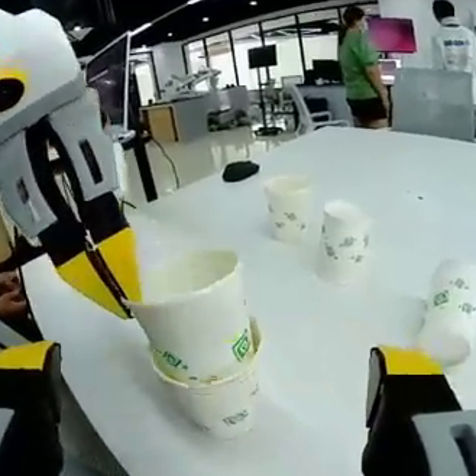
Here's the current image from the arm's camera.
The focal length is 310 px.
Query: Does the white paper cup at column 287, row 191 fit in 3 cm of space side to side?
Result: No
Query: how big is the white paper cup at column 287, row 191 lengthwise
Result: I'd put the white paper cup at column 287, row 191 at 9.6 cm.
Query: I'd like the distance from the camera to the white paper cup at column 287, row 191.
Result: The camera is 42.4 cm from the white paper cup at column 287, row 191.
